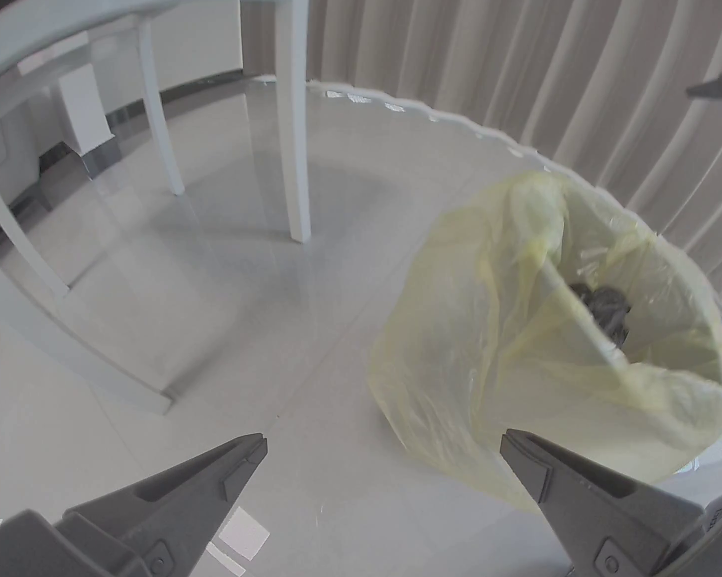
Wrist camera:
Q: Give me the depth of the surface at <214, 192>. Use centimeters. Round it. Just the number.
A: 54
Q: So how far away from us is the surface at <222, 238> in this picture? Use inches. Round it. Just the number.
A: 17
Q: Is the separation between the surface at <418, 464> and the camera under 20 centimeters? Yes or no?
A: no
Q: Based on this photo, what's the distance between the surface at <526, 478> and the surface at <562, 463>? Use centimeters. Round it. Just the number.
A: 2
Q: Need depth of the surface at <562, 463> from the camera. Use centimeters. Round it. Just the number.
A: 5
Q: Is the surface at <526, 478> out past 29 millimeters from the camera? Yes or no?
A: yes
